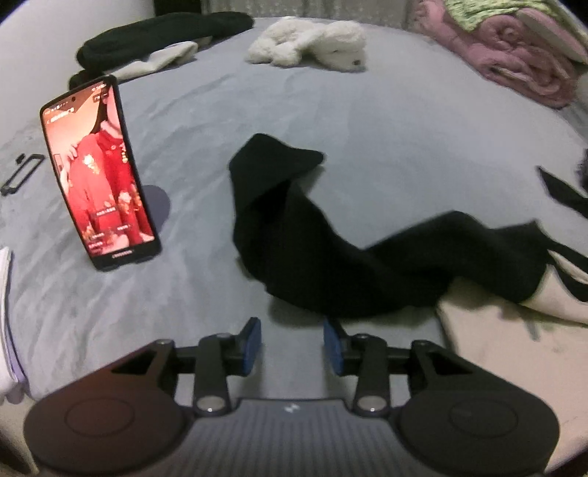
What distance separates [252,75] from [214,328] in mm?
470

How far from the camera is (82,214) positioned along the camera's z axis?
174mm

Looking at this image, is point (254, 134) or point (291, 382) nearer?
point (291, 382)

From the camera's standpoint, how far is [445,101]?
0.407 m

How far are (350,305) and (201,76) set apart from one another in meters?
0.533

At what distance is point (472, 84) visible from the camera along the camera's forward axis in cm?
52.0

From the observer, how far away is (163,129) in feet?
1.049

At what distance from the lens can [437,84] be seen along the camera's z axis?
46.9 centimetres

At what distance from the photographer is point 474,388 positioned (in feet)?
0.189

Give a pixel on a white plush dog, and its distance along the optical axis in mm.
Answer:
[312, 46], 430 mm

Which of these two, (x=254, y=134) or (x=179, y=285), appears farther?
(x=254, y=134)

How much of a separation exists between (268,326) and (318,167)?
171mm

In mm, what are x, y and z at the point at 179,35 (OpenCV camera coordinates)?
(-312, -620, 521)

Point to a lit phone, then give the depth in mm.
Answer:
[99, 176], 165 mm

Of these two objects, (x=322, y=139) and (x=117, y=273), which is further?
(x=322, y=139)

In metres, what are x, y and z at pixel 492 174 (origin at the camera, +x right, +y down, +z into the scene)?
(0.266, -0.113, 0.280)

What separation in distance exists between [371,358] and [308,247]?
0.297ft

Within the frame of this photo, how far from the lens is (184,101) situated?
1.222ft

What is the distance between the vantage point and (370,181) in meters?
0.260
